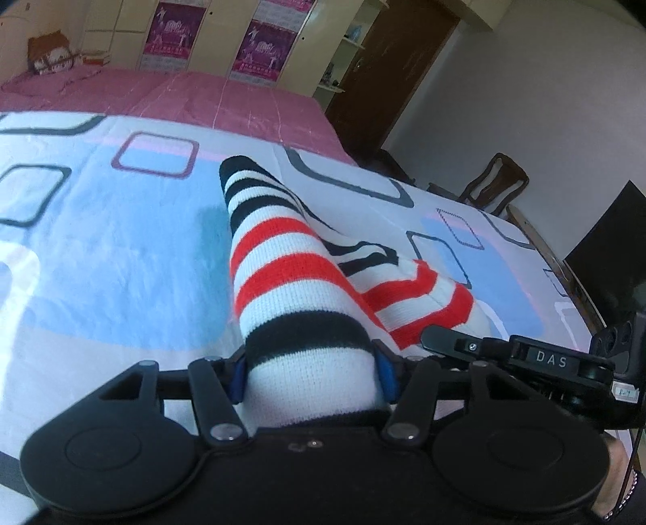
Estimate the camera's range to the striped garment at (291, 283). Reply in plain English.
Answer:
The camera is 5.4 inches from the striped garment at (291, 283).
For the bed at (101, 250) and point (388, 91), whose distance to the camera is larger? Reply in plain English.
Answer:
Point (388, 91) sits farther back.
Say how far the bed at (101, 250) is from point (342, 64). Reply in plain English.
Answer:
About 115.6 inches, straight-line.
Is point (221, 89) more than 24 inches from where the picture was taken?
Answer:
Yes.
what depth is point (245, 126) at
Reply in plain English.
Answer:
Estimated at 41.0 inches.
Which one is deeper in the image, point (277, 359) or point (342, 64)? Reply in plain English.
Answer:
Point (342, 64), I'd say.
